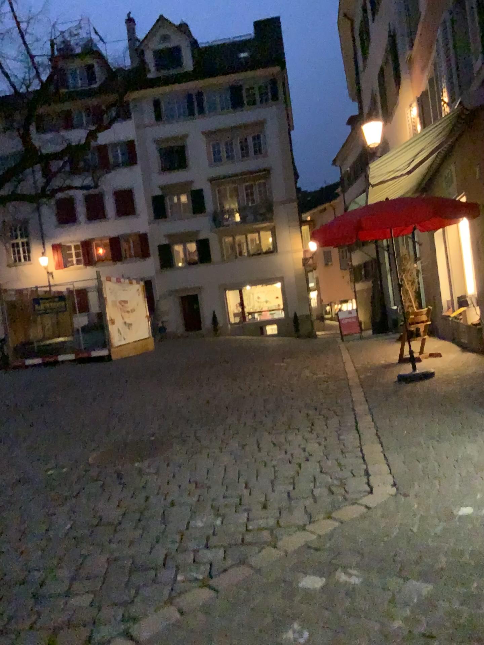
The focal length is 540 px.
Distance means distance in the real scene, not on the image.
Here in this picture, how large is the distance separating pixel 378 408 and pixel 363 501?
1.92 m

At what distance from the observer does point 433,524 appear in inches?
103

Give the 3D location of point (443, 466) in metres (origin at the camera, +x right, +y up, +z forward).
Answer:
(1.26, -0.94, 3.33)

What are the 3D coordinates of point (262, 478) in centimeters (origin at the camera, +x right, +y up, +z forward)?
(14, -111, 362)

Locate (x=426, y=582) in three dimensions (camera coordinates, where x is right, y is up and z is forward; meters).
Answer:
(0.74, -1.07, 2.14)

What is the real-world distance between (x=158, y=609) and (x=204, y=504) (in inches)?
41.7

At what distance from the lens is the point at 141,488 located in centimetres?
372

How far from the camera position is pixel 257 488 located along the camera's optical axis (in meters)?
3.45

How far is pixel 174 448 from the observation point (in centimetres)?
460

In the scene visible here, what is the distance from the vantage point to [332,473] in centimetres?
354

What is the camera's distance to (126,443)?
4883 millimetres

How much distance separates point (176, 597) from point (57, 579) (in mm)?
688

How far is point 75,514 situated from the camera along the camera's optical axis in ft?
11.2

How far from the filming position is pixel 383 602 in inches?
81.0

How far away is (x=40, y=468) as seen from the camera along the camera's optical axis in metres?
4.39
